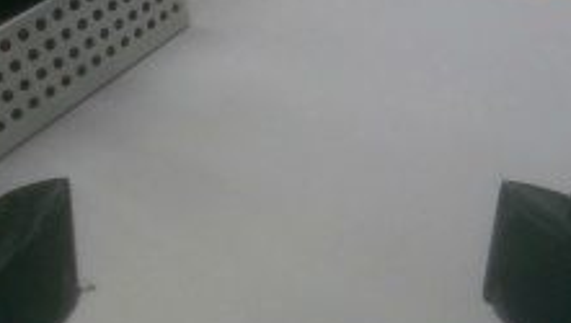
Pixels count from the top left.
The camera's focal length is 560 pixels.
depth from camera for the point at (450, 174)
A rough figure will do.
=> Approx. 0.31 m
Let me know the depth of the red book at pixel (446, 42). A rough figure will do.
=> I can't spot any red book.
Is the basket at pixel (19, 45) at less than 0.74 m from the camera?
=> Yes
